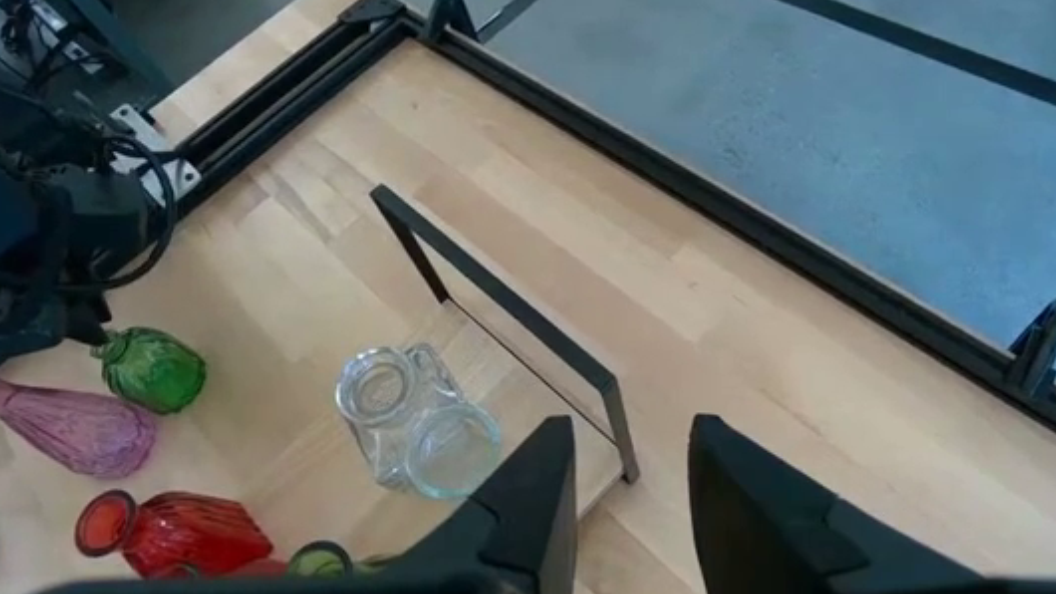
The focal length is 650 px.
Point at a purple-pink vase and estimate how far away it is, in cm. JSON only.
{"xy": [82, 427], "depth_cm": 51.0}
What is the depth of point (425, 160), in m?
0.652
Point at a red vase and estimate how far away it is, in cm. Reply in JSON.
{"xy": [186, 535], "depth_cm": 38.7}
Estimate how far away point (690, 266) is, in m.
0.538
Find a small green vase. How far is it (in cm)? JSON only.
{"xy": [154, 369], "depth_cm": 53.7}
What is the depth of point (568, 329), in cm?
53.2
